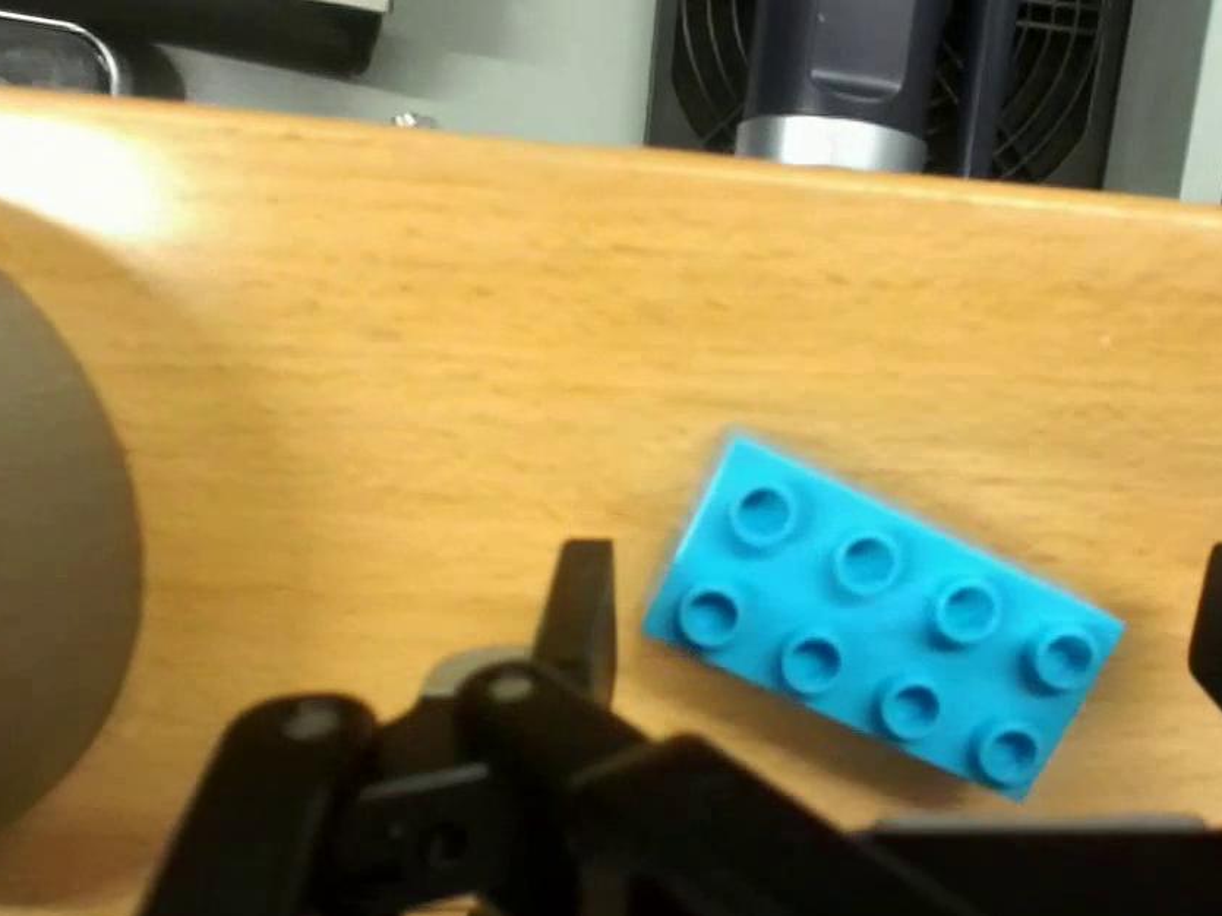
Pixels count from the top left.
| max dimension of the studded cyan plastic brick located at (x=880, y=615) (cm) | 6.7 |
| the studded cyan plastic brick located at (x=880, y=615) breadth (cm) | 3.3 |
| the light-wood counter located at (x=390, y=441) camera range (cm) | 16.4 |
